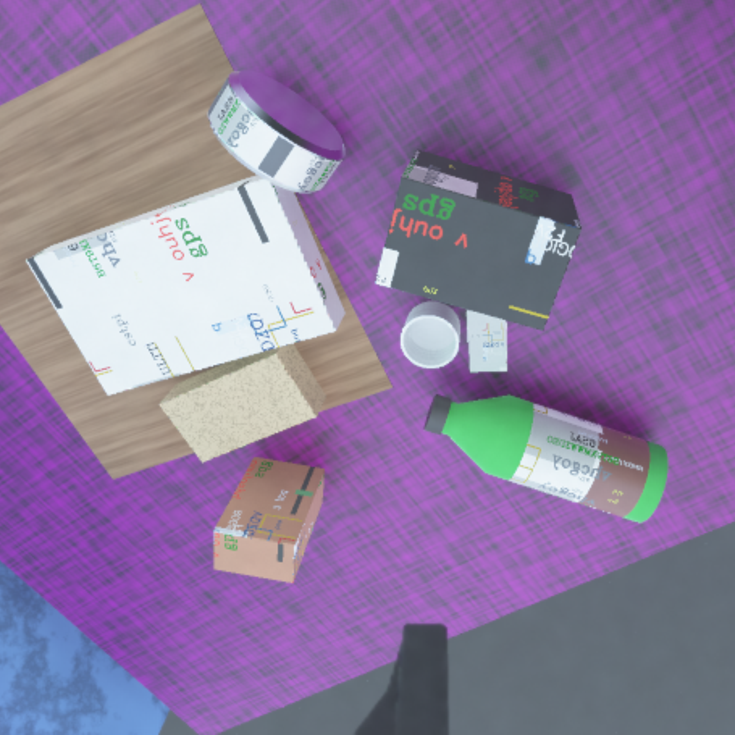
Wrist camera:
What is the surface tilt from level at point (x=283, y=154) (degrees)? 21°
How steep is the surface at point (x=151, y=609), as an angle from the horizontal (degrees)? 0°
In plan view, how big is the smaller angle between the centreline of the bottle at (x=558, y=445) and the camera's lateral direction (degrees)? 15°
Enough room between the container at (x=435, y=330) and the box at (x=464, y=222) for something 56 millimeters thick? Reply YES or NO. NO
